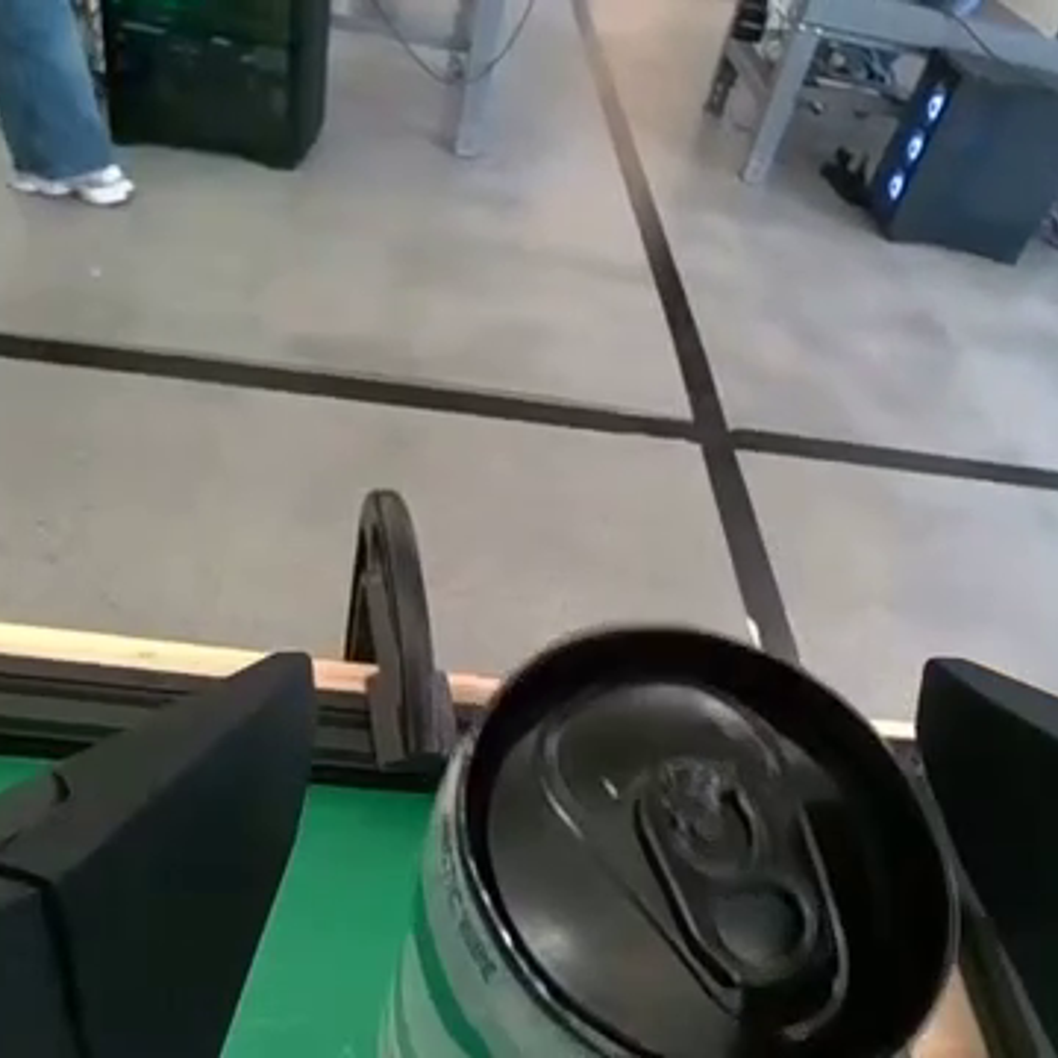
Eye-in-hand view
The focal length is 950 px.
**Question:** Would you say the black box located at (x=983, y=151) is wider than 1 m? Reply YES or NO.
**Answer:** NO

